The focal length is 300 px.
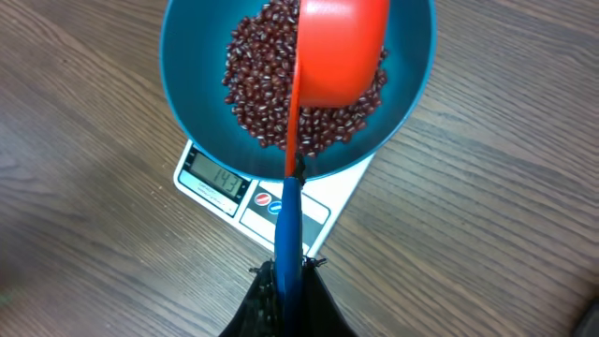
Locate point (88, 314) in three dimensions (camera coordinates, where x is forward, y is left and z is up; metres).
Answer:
(0.327, 0.227, -0.160)

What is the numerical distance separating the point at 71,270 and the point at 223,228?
0.19m

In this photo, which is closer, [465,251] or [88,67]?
[465,251]

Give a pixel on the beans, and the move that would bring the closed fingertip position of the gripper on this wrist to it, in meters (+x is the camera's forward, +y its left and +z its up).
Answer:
(257, 94), offset (0.133, 0.029, 0.090)

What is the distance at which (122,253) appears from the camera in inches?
12.55

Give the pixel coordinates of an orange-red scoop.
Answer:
(339,47)

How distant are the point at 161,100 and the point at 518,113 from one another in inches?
12.78

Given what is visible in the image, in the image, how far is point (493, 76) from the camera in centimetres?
24.4

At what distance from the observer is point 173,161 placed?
0.31 meters

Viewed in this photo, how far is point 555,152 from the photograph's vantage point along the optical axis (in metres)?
0.23

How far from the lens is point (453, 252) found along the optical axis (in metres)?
0.25

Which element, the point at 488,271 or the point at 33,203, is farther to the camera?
the point at 33,203

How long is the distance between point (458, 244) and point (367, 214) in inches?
3.02

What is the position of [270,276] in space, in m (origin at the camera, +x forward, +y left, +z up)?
(0.079, 0.007, -0.029)

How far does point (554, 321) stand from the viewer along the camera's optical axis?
9.21 inches

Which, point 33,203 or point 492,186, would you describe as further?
point 33,203

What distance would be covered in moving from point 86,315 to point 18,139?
0.21 m

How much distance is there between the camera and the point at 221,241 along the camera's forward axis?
0.29 metres

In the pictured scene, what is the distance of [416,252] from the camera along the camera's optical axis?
0.841ft

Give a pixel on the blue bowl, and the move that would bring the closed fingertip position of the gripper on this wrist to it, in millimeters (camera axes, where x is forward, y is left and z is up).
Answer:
[192,111], offset (108, 70, 72)
